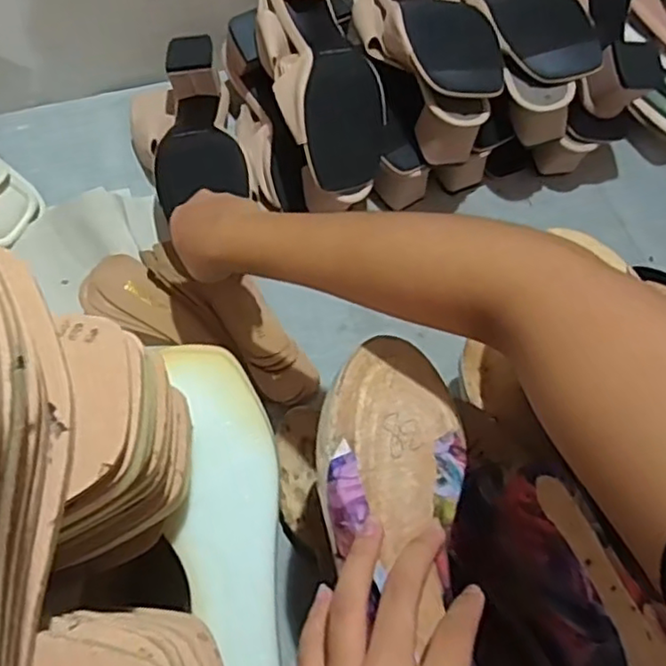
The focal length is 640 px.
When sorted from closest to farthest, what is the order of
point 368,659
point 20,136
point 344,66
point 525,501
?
point 368,659
point 525,501
point 344,66
point 20,136

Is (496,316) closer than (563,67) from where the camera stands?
Yes

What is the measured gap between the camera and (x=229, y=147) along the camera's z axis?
1.876ft

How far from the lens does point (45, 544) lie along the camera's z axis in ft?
0.69

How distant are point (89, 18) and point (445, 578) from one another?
60.5 cm

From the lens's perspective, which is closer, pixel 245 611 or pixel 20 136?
pixel 245 611

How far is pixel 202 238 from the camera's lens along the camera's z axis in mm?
433

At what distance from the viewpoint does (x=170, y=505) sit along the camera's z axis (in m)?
0.33

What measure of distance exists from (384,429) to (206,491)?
112mm

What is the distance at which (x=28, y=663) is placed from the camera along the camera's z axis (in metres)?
0.20

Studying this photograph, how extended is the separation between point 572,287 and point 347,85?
1.213ft

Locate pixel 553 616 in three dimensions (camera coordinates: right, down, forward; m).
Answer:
(0.113, 0.145, 0.356)

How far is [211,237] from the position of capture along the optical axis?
42.7cm

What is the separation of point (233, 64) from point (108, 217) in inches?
8.64

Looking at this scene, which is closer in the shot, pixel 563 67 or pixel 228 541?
pixel 228 541

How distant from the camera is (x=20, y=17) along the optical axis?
0.58 metres

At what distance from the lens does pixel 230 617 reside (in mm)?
367

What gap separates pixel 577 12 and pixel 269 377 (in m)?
0.46

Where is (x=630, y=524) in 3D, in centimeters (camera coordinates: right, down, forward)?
(10.2, 6.4, 23.3)

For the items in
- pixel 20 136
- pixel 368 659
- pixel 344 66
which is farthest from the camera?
pixel 20 136

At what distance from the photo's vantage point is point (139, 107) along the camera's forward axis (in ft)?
2.21

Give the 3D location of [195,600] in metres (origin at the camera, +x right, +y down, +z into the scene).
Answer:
(-0.077, 0.145, 0.368)

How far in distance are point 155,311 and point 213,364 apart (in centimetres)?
18.5
